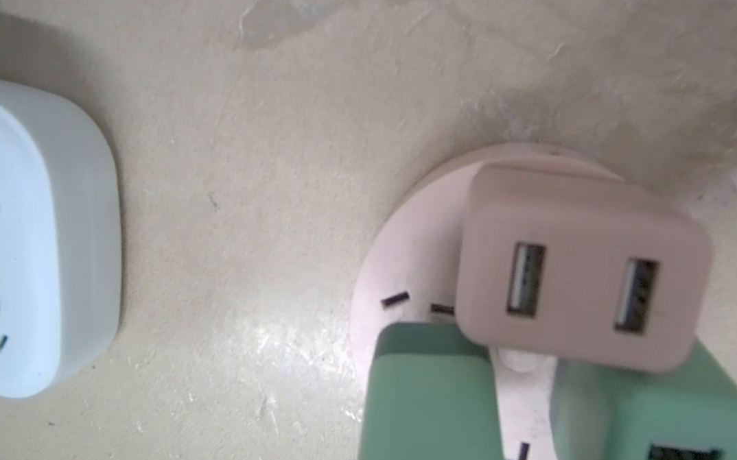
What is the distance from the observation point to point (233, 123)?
0.533 feet

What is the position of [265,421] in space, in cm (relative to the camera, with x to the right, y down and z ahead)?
(-3.9, 7.2, 19.0)

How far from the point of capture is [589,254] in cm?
7.1

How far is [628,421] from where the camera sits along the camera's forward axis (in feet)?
0.250

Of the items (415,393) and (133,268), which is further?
(133,268)

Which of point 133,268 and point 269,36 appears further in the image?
point 133,268

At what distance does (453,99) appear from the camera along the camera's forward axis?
5.60 inches

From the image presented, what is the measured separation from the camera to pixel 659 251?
0.225 ft

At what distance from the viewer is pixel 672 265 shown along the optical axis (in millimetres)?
68

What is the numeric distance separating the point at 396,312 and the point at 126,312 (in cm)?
11.7

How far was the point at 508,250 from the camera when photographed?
0.243 ft

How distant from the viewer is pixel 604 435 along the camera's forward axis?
81mm

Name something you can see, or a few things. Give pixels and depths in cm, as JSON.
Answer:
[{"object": "pink USB adapter", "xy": [580, 269], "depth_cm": 7.2}, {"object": "mint-green plug", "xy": [427, 434], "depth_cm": 8.1}]

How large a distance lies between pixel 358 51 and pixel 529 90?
0.054 meters

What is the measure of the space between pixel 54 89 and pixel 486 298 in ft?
0.559

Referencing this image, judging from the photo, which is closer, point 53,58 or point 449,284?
point 449,284

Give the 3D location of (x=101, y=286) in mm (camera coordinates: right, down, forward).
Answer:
(-92, 19, 176)
